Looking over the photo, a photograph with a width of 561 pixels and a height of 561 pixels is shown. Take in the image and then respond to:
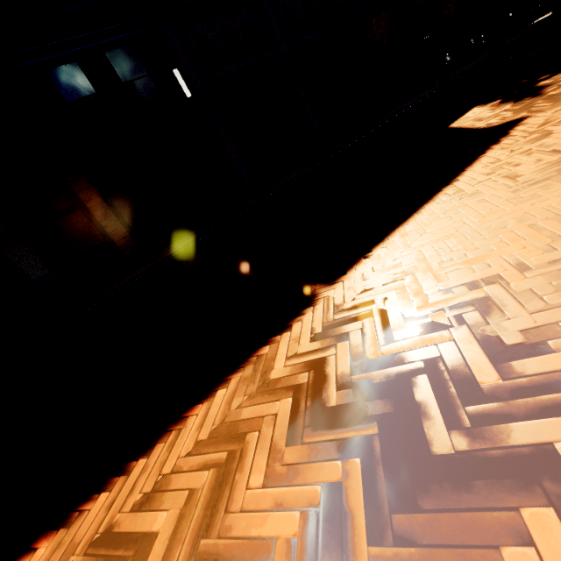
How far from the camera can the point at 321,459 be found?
46.4 inches

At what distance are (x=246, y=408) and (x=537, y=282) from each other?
1.68 m

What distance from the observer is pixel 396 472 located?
3.32 feet

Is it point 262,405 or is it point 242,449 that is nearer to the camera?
point 242,449

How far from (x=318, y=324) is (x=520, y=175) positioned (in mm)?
2235

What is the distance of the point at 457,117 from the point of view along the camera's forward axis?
595 cm

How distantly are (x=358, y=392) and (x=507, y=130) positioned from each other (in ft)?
13.8

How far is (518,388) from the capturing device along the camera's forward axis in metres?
1.05

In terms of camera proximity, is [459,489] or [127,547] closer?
[459,489]

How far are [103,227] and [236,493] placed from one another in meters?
9.82

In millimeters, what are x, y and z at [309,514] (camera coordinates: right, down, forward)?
(108, 860, 1028)

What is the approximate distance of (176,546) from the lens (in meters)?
1.16

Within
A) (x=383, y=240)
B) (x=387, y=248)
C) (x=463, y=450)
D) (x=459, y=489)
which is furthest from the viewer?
(x=383, y=240)

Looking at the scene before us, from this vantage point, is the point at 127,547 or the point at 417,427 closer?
the point at 417,427

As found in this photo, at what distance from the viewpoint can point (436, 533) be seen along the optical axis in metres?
0.83

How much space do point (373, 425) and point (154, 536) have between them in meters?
1.09

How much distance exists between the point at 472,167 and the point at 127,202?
978cm

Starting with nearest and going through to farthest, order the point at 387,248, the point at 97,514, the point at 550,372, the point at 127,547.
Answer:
the point at 550,372 < the point at 127,547 < the point at 97,514 < the point at 387,248

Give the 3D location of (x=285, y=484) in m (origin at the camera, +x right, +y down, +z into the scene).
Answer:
(0.02, 0.85, 1.16)

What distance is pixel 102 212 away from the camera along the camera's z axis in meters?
8.90

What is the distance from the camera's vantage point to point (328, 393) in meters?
1.45

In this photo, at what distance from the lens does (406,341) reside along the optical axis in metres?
1.49

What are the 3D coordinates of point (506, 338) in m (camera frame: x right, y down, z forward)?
(1.00, 0.26, 1.24)
